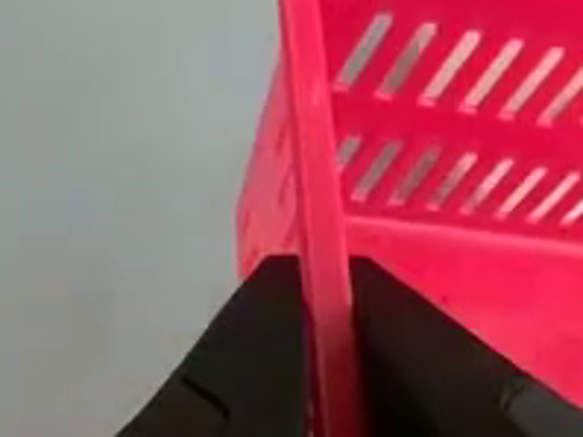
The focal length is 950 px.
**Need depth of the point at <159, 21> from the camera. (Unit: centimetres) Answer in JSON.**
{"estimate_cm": 34}

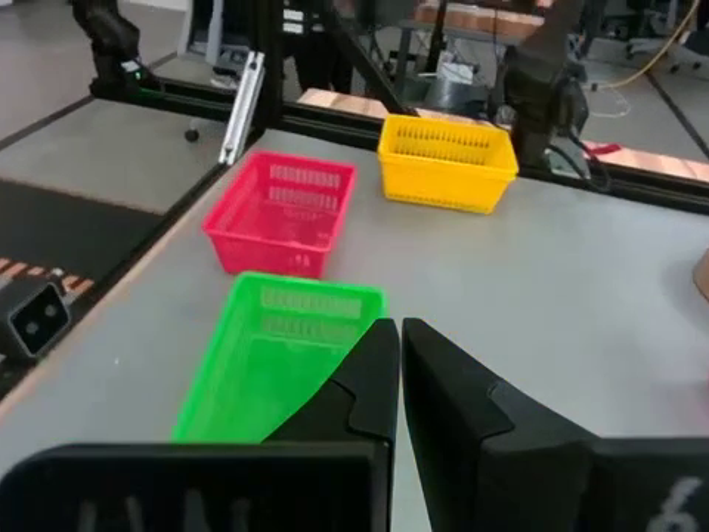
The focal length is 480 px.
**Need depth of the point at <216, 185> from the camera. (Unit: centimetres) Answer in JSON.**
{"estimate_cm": 56}

